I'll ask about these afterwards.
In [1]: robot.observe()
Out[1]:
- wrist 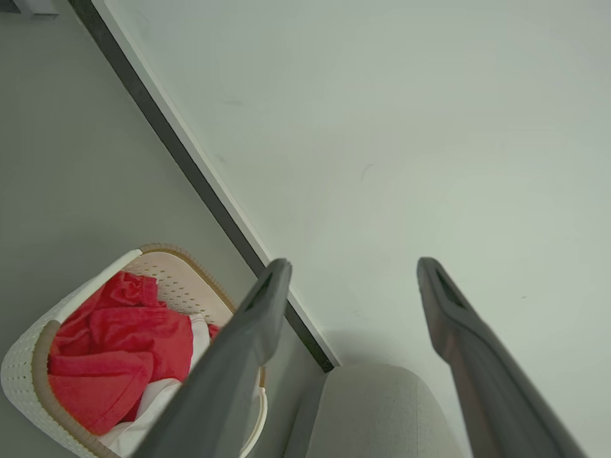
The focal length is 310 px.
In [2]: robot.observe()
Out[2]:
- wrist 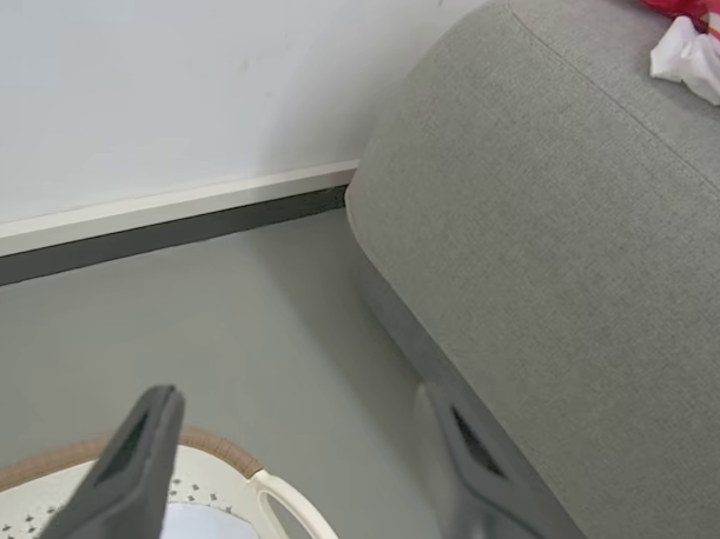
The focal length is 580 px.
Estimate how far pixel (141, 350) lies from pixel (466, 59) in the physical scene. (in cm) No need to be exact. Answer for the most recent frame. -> 37 cm
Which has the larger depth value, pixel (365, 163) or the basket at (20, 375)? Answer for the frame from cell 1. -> pixel (365, 163)
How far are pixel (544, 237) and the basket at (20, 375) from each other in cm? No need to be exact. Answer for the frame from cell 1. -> 80 cm
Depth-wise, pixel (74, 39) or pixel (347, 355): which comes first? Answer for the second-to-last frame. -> pixel (74, 39)
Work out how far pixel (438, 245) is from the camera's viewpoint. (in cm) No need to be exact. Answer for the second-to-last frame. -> 64 cm
